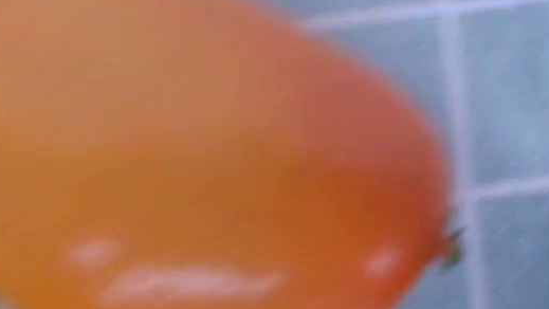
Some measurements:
From the camera's point of view, how much farther is the spot at pixel [415, 57] than the spot at pixel [234, 12] (cm)? Answer: 4.1 cm.
Give the depth of the spot at pixel [77, 129] relative to the camera. In cm, please. Answer: I'd say 17.2 cm.
Check which of the spot at pixel [170, 206] and the spot at pixel [440, 272] is farther from the camera. Answer: It's the spot at pixel [440, 272].
If you measured straight from the spot at pixel [415, 57] to the spot at pixel [77, 129] with a ruler, what would you get (cm)? Answer: Roughly 7.6 cm.
